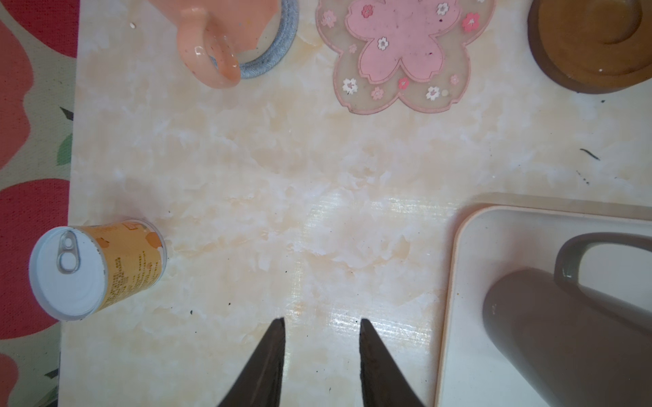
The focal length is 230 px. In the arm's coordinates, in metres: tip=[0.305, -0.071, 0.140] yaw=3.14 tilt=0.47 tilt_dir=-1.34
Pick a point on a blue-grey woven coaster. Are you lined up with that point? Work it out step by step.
Blue-grey woven coaster: pixel (278, 53)
Going straight down, the gripper lands at: (337, 254)
Gap right in the picture ≈ -0.055 m
Gap up in the picture ≈ 0.181 m
Picture right, in the arm's axes = (cos(yaw), sin(yaw)) = (cos(3.14), sin(3.14)) = (-1.000, 0.002)
Picture up, in the arm's axes = (-sin(yaw), cos(yaw)) = (-0.002, -1.000)
Move = gap right * picture right + gap up * picture up = -0.055 * (-1.000, 0.002) + 0.181 * (-0.002, -1.000) = (0.055, -0.181) m
Goal = tip + move = (0.305, -0.071) + (0.055, -0.181) = (0.360, -0.252) m
Distance to move = sqrt(0.055^2 + (-0.181)^2) = 0.189 m
Lined up (within 0.02 m)? 0.189 >= 0.02, so no
